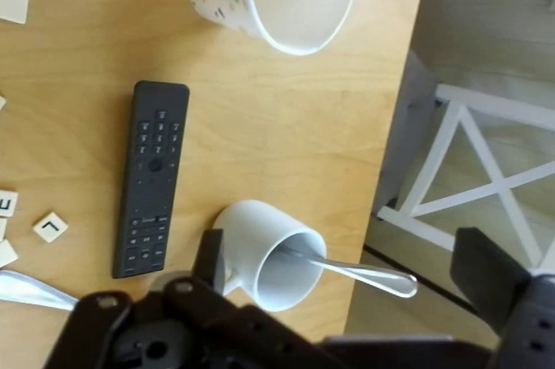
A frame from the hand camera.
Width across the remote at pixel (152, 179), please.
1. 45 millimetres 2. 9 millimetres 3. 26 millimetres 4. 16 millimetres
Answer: 1.
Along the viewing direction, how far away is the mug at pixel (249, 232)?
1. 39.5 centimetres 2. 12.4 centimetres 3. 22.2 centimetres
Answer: 1.
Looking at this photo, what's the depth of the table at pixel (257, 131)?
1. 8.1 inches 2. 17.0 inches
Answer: 2.
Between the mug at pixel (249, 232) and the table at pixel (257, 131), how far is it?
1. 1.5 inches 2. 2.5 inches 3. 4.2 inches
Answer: 3.
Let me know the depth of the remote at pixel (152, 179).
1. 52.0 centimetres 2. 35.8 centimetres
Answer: 2.
